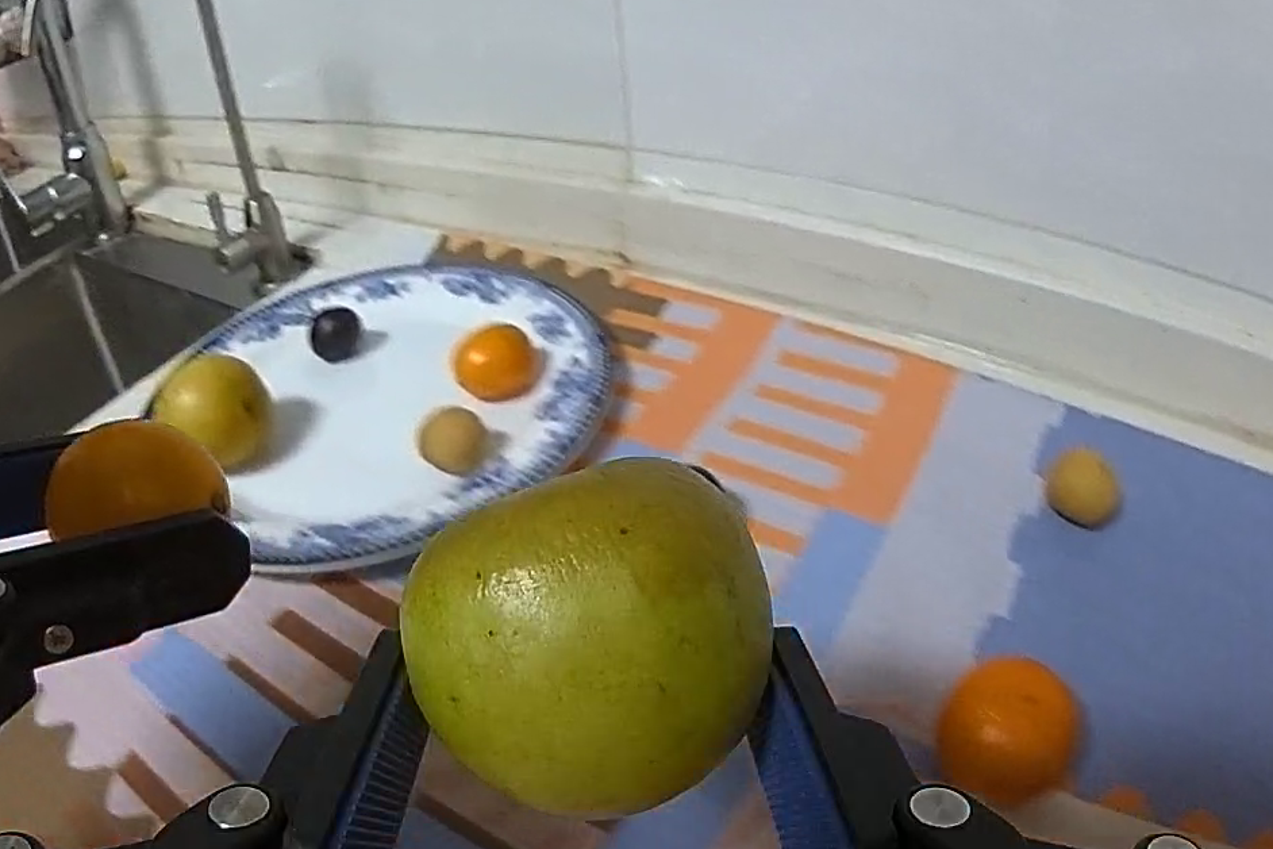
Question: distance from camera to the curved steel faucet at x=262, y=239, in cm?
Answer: 49.5 cm.

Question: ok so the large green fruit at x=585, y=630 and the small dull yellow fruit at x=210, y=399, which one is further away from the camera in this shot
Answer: The small dull yellow fruit.

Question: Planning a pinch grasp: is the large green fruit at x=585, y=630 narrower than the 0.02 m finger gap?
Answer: No.

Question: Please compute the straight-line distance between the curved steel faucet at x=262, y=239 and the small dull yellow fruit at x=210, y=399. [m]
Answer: 0.218 m.

